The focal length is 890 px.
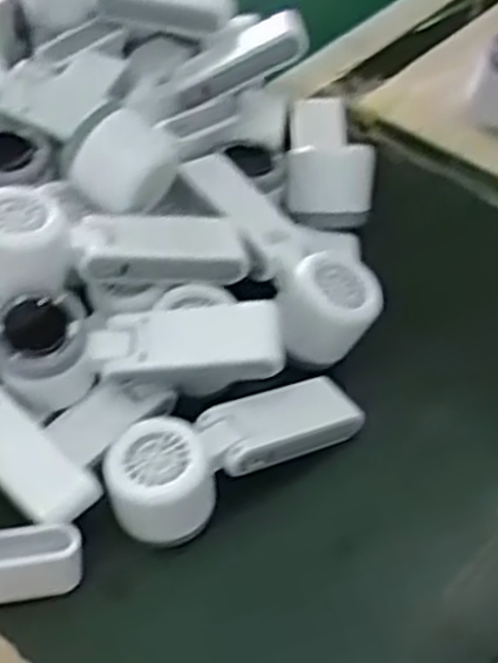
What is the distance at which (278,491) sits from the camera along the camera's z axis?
0.554m

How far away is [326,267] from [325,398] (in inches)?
3.20

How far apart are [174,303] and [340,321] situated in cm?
10.3

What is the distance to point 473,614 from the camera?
1.612 ft

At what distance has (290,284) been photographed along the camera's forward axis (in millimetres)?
584

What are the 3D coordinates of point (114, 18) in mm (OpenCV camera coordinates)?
(-107, -236, 742)

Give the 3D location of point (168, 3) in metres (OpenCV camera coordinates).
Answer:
(-0.064, -0.241, 0.730)

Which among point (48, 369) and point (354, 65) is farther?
point (354, 65)

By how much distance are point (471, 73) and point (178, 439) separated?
1.446ft

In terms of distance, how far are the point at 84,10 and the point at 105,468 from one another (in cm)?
39.9

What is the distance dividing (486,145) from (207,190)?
32.9 centimetres

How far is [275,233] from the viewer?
60.4cm

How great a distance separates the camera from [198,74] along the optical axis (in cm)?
71.4

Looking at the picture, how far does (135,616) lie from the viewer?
49.3 cm

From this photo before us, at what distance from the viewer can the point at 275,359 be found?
518 millimetres

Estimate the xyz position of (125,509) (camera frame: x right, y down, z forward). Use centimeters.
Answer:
(-6.7, 9.8, 48.1)

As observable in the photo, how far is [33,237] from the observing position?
531 mm

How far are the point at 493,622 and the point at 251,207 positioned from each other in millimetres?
297

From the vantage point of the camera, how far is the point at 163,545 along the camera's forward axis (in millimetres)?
496
